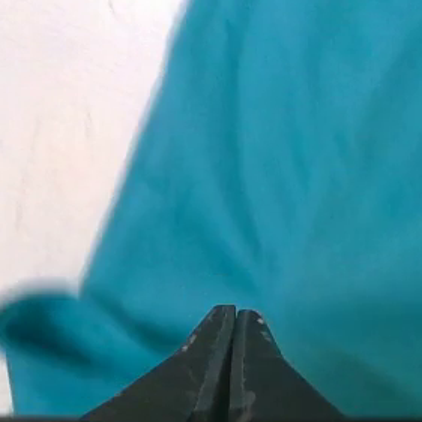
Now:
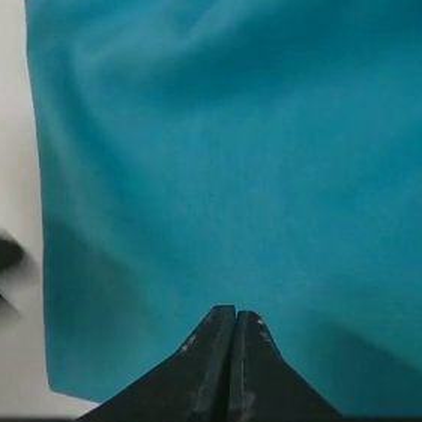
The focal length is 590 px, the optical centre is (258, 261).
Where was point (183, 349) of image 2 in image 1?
on the gripper
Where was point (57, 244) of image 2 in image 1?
out of view
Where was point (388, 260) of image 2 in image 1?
out of view
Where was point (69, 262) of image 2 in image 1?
out of view
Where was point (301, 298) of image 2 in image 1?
out of view
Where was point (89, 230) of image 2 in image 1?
out of view
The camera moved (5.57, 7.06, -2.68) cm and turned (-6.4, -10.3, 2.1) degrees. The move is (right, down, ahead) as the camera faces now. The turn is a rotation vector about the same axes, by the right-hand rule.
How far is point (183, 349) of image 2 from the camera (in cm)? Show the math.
In image 1: it moves with the camera, so can't triangulate
Depth ~ 11.4 cm
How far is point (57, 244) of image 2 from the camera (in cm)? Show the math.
In image 1: out of view, so can't triangulate
Depth ~ 29.7 cm
